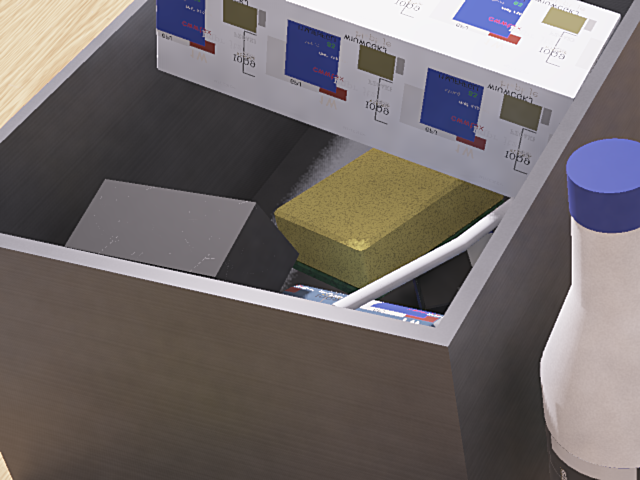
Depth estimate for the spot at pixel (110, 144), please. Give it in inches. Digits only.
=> 29
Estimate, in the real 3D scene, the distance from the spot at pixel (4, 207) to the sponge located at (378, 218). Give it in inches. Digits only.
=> 7
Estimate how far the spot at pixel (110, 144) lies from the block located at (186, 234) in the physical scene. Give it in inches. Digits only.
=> 4
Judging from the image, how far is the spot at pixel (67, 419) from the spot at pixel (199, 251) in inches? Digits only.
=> 4
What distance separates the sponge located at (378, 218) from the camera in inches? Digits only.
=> 28
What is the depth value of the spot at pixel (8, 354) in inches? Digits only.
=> 26
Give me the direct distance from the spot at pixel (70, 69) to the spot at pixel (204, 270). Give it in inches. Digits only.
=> 6
